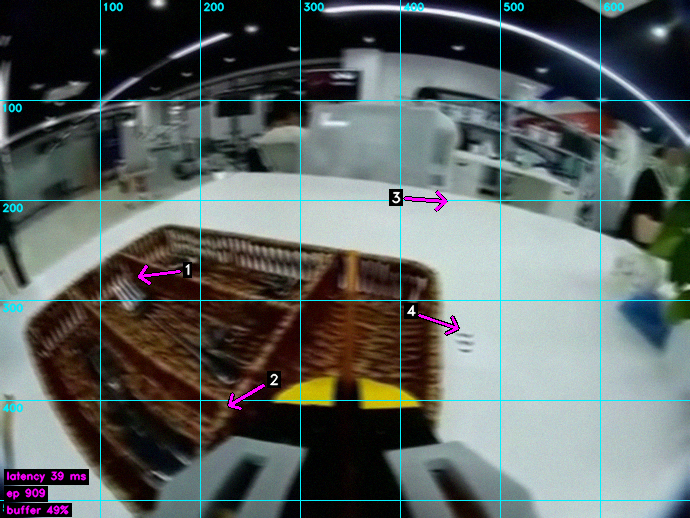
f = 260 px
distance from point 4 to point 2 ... 0.206 m.
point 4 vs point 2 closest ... Point 2.
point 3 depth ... 0.616 m.
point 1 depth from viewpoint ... 0.233 m.
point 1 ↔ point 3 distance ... 0.641 m.
